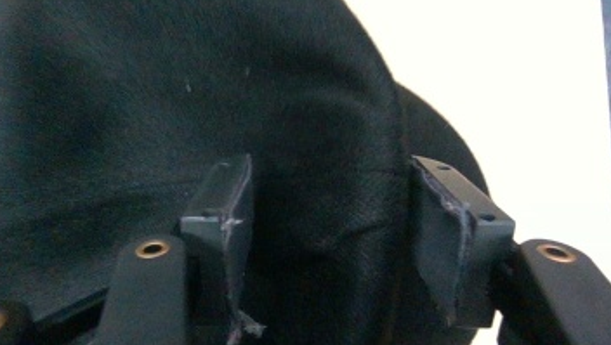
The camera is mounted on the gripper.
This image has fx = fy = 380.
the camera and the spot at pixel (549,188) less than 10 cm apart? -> no
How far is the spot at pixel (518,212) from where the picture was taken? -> 16.8 cm
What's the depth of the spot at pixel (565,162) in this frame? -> 17.5 cm
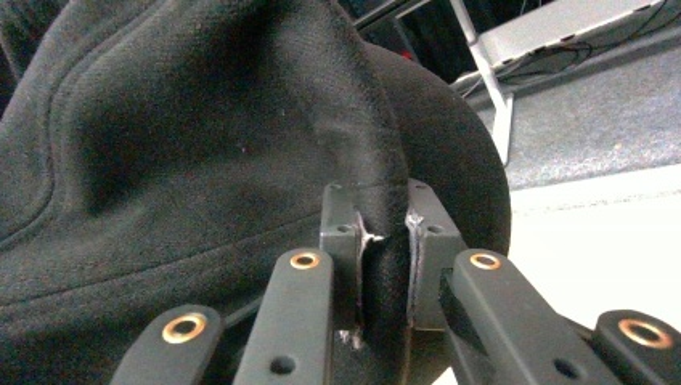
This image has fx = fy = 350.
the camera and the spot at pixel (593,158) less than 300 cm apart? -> yes
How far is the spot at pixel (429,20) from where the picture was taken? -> 183.9 cm
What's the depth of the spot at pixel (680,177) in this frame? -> 95.5 cm
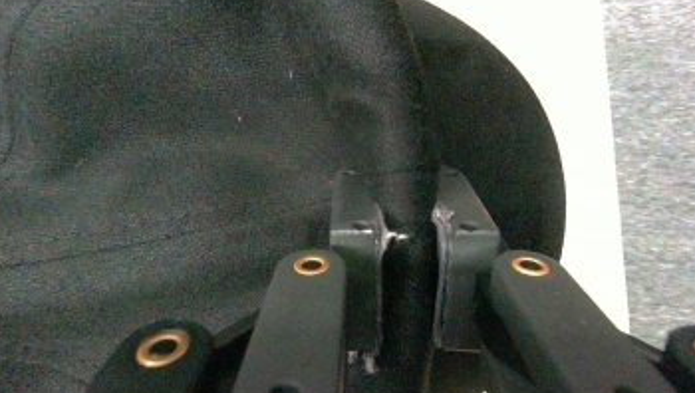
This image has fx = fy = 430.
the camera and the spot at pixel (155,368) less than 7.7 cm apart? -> yes
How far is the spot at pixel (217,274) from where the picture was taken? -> 13.9 cm
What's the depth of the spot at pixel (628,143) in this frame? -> 91.1 cm
